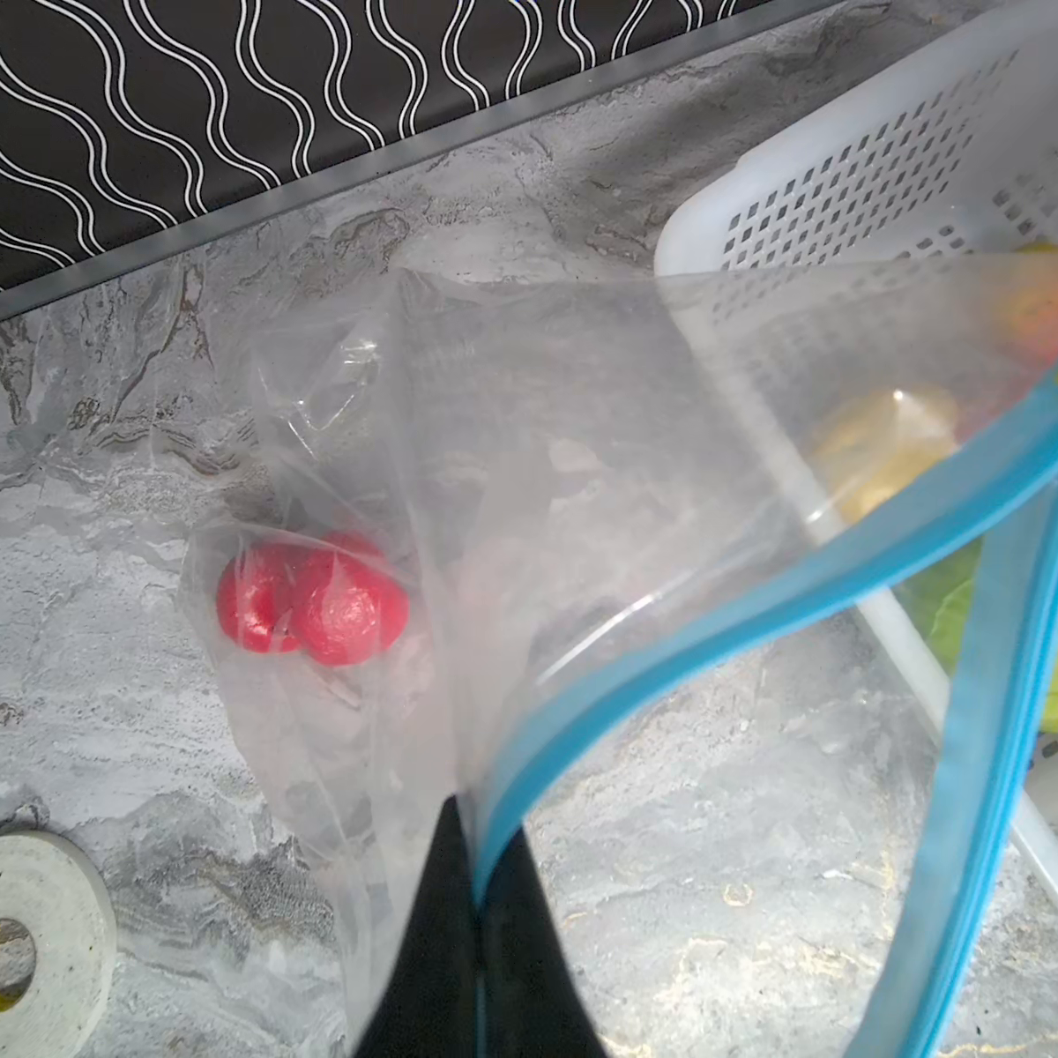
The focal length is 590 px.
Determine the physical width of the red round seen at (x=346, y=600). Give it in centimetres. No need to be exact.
6
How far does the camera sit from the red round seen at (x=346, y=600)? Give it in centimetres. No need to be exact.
31
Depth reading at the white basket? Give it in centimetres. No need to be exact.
31
